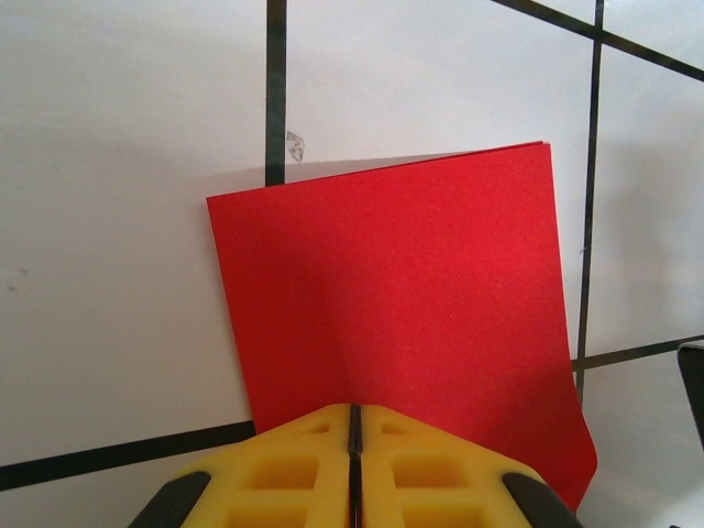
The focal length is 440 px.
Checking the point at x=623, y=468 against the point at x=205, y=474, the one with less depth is the point at x=205, y=474.
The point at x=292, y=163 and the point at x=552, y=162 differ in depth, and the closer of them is the point at x=292, y=163.
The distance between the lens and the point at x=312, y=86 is 9 cm.
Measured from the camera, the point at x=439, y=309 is 11 cm away.
